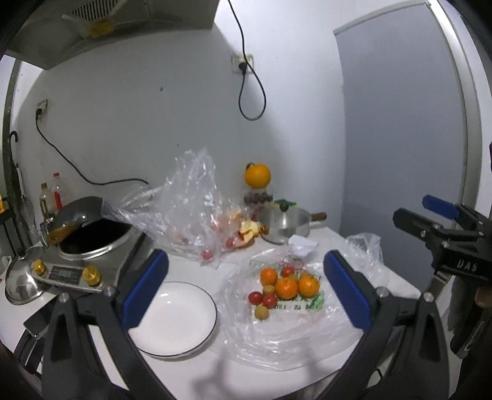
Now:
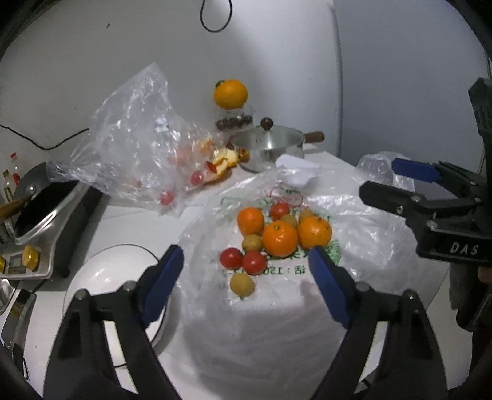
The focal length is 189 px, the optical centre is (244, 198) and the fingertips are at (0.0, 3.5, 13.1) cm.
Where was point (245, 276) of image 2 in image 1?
[264, 308]
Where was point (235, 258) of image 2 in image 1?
[258, 297]
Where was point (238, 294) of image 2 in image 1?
[258, 318]
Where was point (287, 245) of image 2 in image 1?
[291, 291]
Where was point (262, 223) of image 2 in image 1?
[276, 278]
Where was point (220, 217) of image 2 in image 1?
[250, 272]
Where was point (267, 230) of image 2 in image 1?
[279, 283]
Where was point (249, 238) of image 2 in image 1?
[267, 287]
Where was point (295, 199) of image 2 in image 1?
[298, 265]
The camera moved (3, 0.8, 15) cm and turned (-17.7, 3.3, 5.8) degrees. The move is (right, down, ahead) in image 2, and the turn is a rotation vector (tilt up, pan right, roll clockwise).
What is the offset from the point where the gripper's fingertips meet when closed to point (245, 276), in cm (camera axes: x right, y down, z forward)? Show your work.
Match in image 1: (264, 308)
Lens distortion: too large to triangulate
Depth ≈ 19.0 cm
Right of the camera ≈ 0.1 cm
Down from the camera ≈ 8.3 cm
Offset = (right, down, depth) − fingertips = (0.1, 8.3, 19.0) − (0.0, 3.5, 13.1) = (0.1, 4.8, 5.9) cm
Would closing now pinch that exact spot? no
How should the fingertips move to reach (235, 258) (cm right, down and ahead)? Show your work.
Match in image 1: (258, 297)
Lens distortion: too large to triangulate
Depth ≈ 20.9 cm
Right of the camera ≈ -1.1 cm
Down from the camera ≈ 6.9 cm
Offset = (right, down, depth) − fingertips = (-1.1, 6.9, 20.9) − (0.0, 3.5, 13.1) = (-1.1, 3.4, 7.8) cm
Would closing now pinch that exact spot? no
